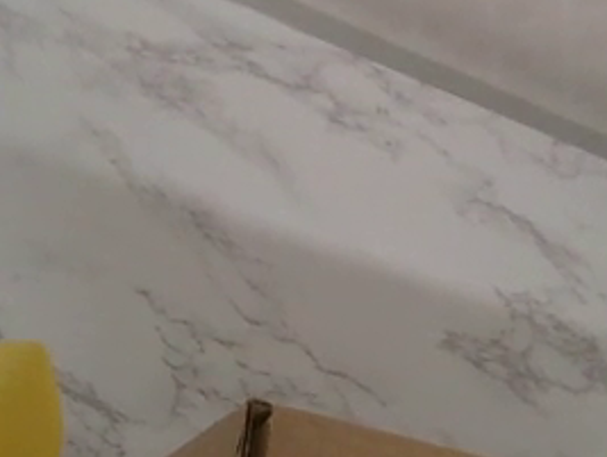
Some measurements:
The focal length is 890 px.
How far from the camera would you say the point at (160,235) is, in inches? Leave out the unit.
15.6
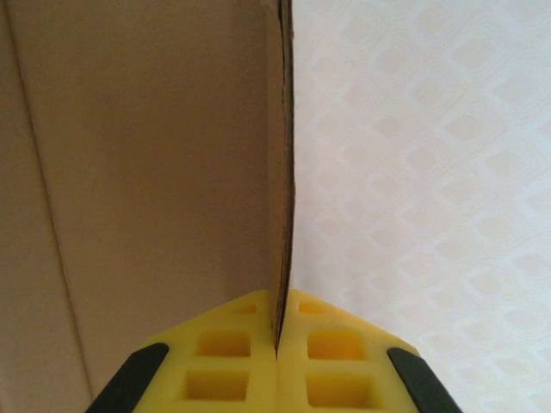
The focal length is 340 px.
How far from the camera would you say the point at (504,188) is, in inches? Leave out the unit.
12.2
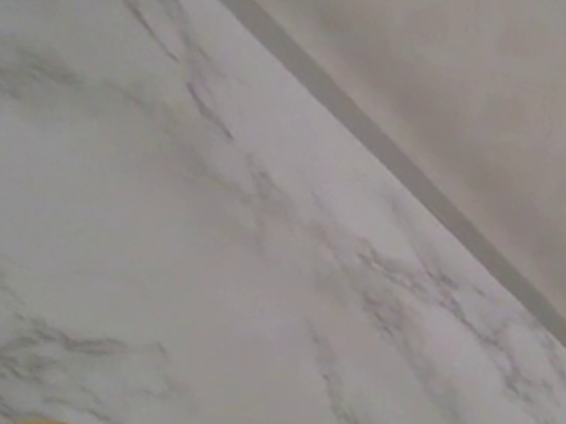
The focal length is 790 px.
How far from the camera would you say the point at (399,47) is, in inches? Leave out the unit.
15.9
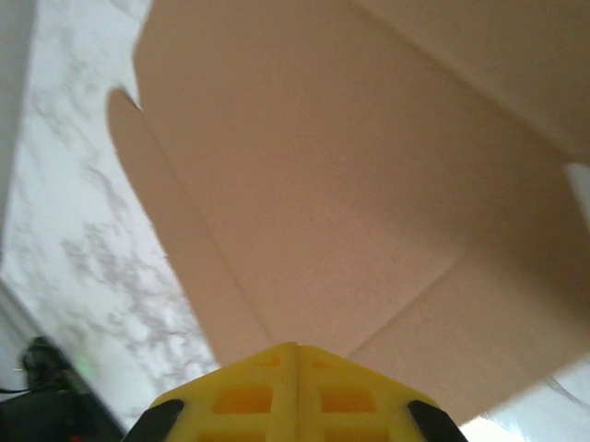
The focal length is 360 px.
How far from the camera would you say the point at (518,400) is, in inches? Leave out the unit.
6.3
